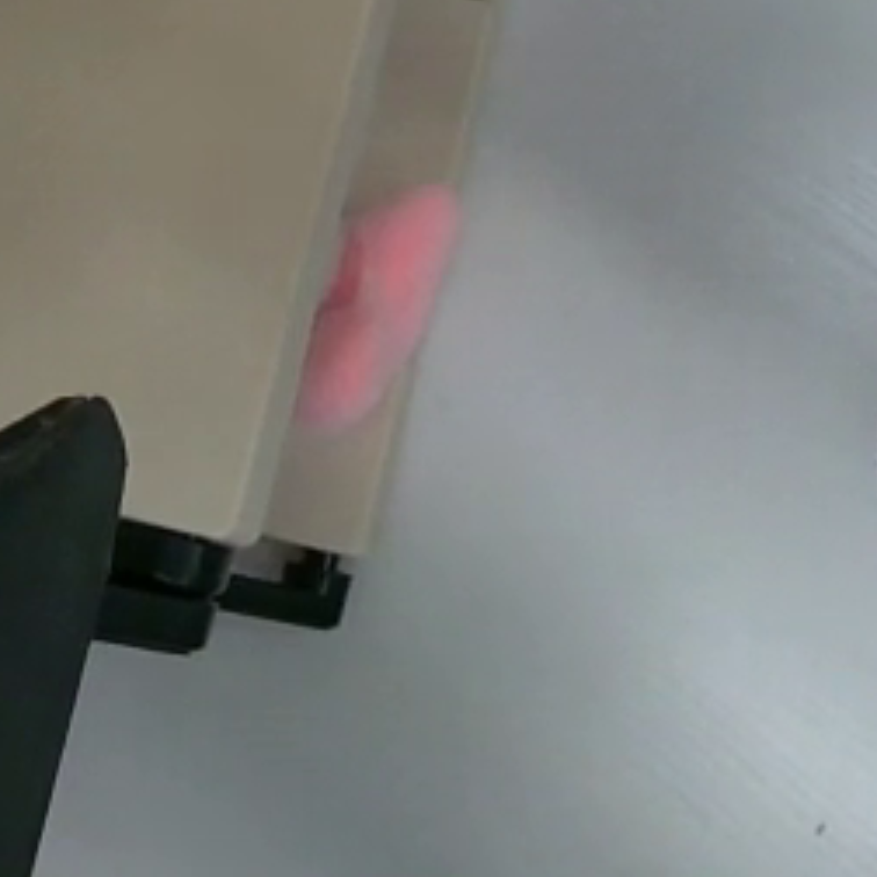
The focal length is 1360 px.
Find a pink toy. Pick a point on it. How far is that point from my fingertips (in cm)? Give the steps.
Where the fingertips would meet: pixel (496, 431), depth: about 14.9 cm
Pink toy: pixel (394, 252), depth: about 48.1 cm
Ahead = object depth - fingertip depth = 48.1 - 14.9 = 33.2 cm
Right of the fingertips: about -3.4 cm
Down from the fingertips: about -2.1 cm
Straight-line distance = sqrt(ahead^2 + right^2 + down^2) = sqrt(33.2^2 + (-3.4)^2 + (-2.1)^2) = 33.4 cm
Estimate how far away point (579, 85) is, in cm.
57.5
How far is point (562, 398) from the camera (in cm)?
54.6
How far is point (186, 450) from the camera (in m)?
0.32
